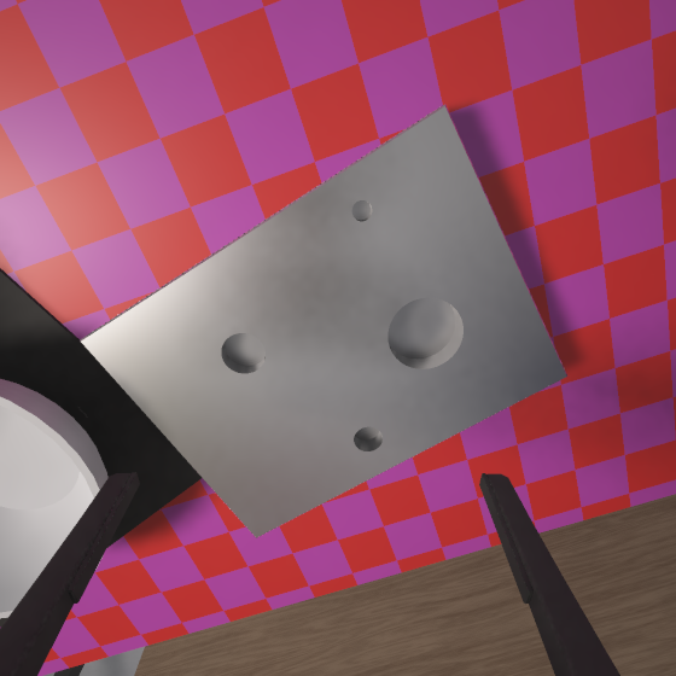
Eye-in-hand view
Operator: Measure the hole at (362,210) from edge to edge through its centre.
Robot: 0.6 cm
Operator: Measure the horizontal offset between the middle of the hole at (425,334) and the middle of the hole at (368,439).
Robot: 4.7 cm
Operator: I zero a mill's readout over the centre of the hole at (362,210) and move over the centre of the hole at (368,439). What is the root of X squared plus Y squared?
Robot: 8.5 cm
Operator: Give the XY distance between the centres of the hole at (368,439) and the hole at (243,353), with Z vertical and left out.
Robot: 5.8 cm
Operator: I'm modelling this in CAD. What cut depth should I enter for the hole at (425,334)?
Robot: 1.0 cm
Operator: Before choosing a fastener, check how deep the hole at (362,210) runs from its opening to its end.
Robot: 0.5 cm
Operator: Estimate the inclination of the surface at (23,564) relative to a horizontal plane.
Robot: 55 deg
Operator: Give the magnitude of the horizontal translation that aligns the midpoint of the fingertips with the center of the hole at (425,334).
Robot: 4.7 cm
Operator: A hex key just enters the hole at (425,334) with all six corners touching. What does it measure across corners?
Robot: 2.7 cm
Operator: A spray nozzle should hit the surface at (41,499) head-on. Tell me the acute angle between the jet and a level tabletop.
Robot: 90 deg
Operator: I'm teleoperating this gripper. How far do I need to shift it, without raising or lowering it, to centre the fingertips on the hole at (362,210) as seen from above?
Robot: 6.7 cm
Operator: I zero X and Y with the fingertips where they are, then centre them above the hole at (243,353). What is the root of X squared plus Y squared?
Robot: 2.9 cm
